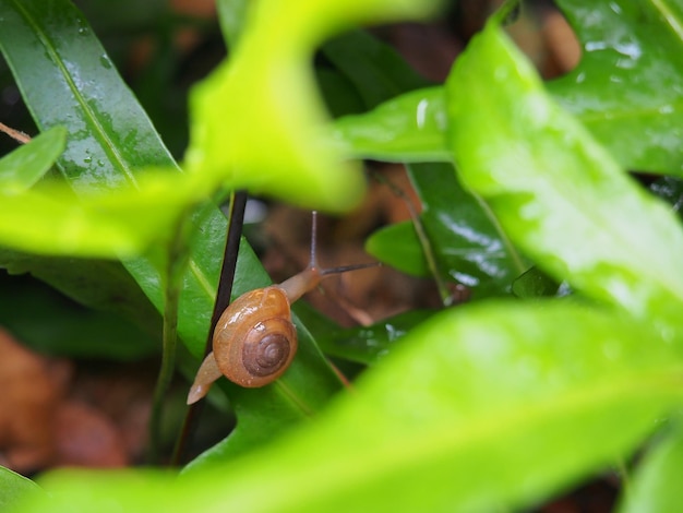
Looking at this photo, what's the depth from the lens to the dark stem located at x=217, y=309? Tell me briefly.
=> 16.8 cm or so.
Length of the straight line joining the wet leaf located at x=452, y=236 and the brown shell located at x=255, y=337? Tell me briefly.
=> Looks like 4.3 cm.
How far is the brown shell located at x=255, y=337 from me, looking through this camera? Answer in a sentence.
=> It's about 17.6 cm away.
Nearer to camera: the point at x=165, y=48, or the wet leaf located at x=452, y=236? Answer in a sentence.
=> That would be the wet leaf located at x=452, y=236.
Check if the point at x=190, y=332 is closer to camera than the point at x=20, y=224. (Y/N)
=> N
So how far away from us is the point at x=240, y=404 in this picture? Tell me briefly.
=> 18.2 cm, roughly.
